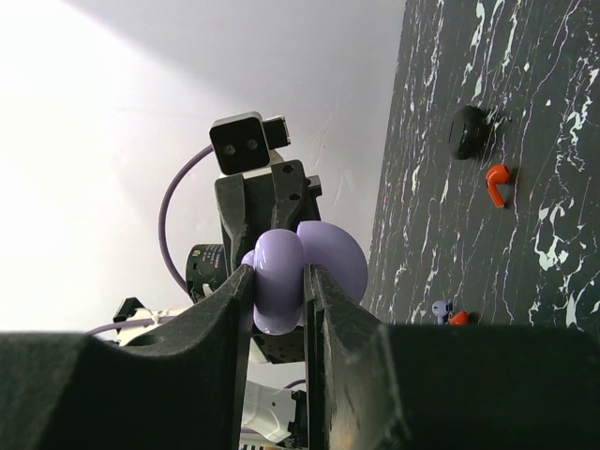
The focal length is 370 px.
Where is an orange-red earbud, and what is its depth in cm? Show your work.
Location: (499, 175)
Endpoints: (497, 165), (497, 207)
Span in pixels = 207 - 165 = 42 px
Real span ≈ 3.2 cm
Depth = focal length × real span / span in pixels = 370 × 3.2 / 42 = 28.2 cm
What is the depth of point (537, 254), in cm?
23.2
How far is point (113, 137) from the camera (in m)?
0.792
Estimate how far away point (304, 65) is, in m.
0.771
